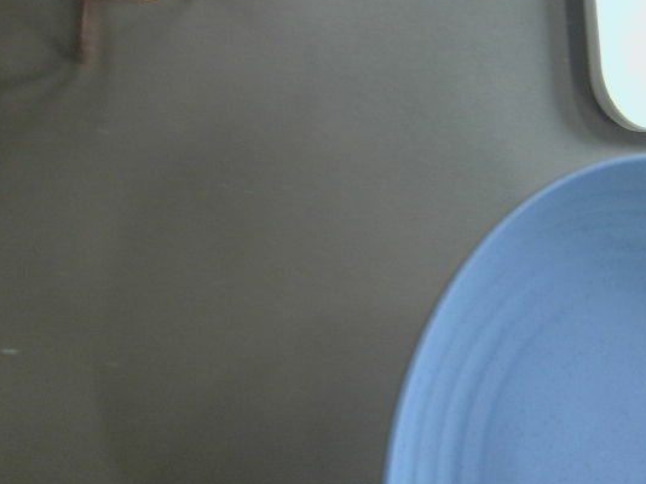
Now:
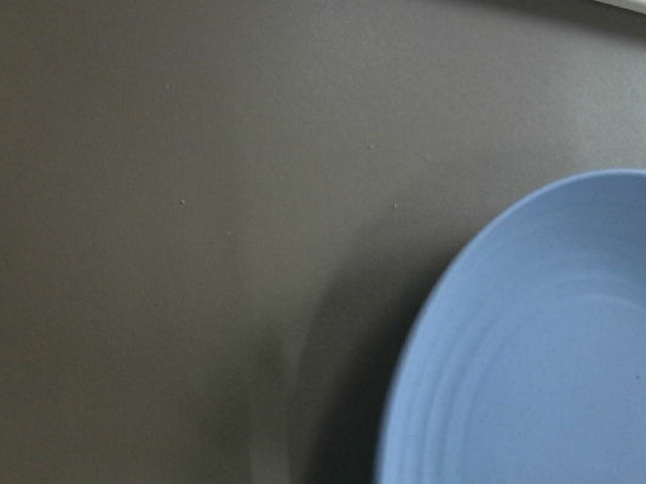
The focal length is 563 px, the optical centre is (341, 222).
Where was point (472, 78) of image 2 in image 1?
out of view
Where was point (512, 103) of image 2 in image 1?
out of view
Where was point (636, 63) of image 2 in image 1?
out of view
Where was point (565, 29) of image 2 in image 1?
out of view
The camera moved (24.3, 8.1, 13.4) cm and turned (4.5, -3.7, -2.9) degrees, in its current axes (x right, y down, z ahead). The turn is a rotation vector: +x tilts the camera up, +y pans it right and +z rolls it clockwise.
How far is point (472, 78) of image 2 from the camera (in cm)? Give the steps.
Same point in image 1: out of view, so can't triangulate
Depth by eye ~ 22.9 cm
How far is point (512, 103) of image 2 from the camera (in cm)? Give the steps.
Same point in image 1: out of view, so can't triangulate
Depth by eye ~ 23.4 cm
